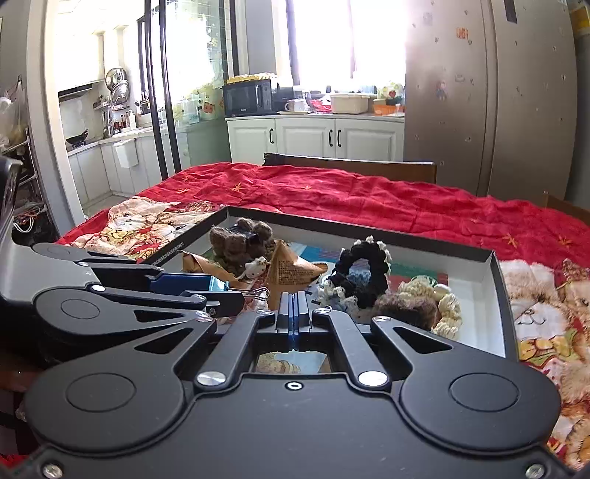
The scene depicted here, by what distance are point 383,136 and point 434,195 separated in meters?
1.256

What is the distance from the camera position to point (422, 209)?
1.320 feet

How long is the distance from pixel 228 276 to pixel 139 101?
387.2cm

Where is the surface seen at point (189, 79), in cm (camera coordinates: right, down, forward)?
(-80.9, -118.5, 179.8)

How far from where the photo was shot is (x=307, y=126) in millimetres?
1736

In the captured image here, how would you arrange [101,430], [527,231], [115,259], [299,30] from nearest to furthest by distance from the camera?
[101,430] → [115,259] → [527,231] → [299,30]

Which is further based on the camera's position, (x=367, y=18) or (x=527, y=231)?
(x=367, y=18)

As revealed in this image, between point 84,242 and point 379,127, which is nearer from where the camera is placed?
point 84,242

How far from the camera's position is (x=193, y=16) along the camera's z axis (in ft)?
5.335

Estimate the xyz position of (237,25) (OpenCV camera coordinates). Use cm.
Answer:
(-48.5, -180.6, 186.8)

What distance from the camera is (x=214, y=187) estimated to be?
1.699 feet

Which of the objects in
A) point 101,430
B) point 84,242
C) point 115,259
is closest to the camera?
point 101,430

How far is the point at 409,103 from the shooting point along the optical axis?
3.538 feet

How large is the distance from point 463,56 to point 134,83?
12.578 feet

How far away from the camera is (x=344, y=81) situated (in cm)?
185.4

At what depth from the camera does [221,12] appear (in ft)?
5.753

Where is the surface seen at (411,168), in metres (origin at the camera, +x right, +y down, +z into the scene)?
(0.276, -0.147, 0.588)

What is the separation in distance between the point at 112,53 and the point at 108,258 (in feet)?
13.886

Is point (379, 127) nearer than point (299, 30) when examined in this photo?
Yes

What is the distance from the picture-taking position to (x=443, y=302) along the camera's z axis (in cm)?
18.8

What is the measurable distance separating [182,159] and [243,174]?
1601 mm

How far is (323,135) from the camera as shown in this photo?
171.6 centimetres

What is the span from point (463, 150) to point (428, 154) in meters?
0.176
